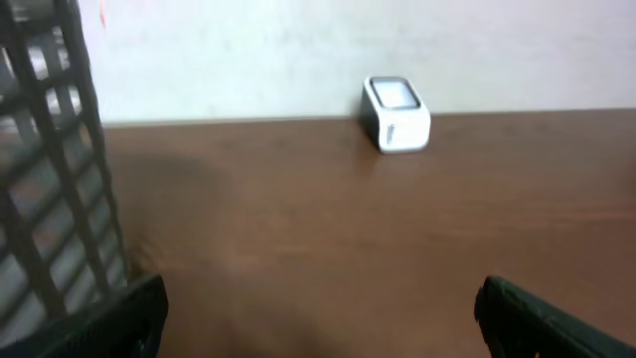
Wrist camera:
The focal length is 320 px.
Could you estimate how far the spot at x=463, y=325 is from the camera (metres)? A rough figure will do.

0.26 m.

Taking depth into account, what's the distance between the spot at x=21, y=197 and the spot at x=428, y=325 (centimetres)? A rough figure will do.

Somewhere around 27 cm.

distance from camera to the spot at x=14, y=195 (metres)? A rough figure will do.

That's 0.12 m.

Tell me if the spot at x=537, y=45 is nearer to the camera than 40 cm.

No

